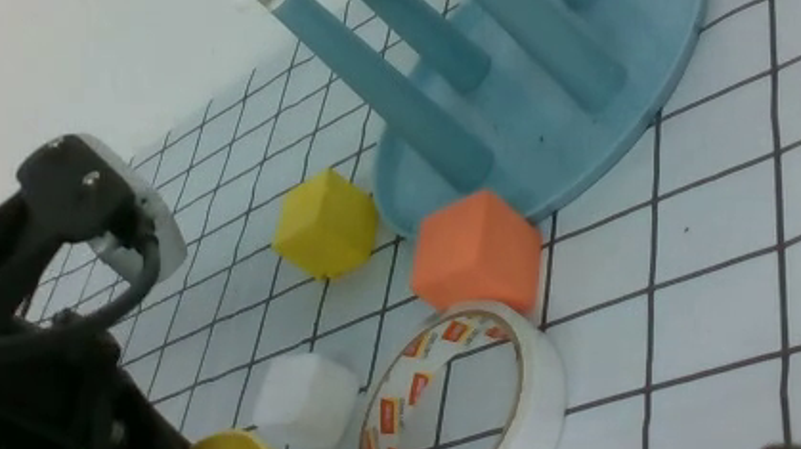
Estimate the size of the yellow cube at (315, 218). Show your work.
Actual span: about 4.6 cm
Opposite edges: (283, 196), (369, 256)
Apparent span = sqrt((369 - 283)^2 + (256 - 196)^2) = 105 px
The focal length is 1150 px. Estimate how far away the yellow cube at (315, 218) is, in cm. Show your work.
Depth = focal length * actual span / apparent span = 1150 * 4.6 / 105 = 50.4 cm
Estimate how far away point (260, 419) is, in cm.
44.2
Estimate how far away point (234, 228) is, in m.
0.60
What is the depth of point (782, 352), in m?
0.32
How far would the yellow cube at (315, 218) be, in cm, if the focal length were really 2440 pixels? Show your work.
Depth = focal length * actual span / apparent span = 2440 * 4.6 / 105 = 106.9 cm
